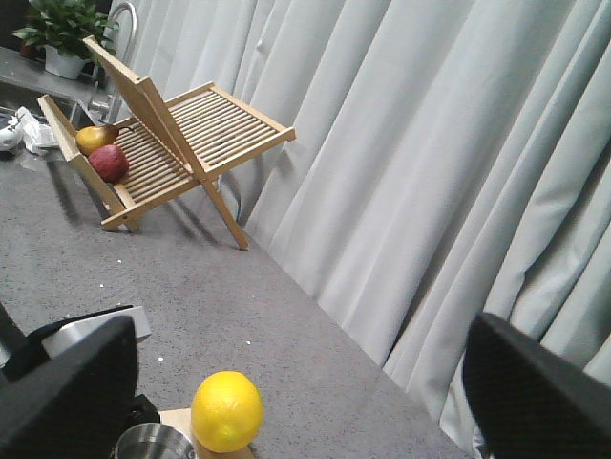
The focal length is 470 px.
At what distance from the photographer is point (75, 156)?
74.3cm

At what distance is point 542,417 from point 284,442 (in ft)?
1.58

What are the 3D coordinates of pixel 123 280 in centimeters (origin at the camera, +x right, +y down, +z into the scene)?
(-27.0, 8.9, 68.4)

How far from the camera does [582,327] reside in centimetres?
53.3

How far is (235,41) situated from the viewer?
1.20 meters

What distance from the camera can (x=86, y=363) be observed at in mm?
88

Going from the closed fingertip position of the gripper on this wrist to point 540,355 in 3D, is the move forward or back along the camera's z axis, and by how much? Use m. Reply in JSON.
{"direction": "back", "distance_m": 0.025}

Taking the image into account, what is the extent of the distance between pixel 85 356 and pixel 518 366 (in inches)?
3.26

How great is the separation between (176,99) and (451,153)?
29.05 inches

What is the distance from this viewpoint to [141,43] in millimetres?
1667

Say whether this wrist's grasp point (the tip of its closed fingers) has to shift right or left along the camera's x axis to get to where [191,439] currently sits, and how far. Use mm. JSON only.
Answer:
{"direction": "left", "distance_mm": 109}

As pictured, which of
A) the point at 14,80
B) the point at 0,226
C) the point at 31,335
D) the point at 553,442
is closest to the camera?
the point at 553,442

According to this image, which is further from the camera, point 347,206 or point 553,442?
point 347,206

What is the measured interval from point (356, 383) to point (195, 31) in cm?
114.4

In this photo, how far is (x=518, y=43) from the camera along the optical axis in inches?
25.94

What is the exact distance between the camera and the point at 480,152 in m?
0.70

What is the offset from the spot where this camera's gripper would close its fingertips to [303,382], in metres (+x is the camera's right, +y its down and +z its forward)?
(-0.008, 0.186, 0.507)

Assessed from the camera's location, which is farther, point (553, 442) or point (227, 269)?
point (227, 269)

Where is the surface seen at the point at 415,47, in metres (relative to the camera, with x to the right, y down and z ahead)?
(0.180, -0.288, 0.790)

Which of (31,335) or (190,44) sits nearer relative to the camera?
(31,335)

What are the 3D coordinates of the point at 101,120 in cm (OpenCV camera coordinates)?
(-61.9, -29.6, 140.7)

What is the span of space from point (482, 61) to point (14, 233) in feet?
2.37

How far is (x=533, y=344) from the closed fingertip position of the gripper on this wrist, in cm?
5.0

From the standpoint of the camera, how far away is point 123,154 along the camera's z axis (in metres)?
0.92

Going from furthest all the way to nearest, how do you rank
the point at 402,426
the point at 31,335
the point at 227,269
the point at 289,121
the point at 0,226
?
the point at 289,121 → the point at 227,269 → the point at 0,226 → the point at 402,426 → the point at 31,335

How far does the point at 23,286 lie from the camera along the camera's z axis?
0.58 m

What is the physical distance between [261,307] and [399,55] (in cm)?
48.5
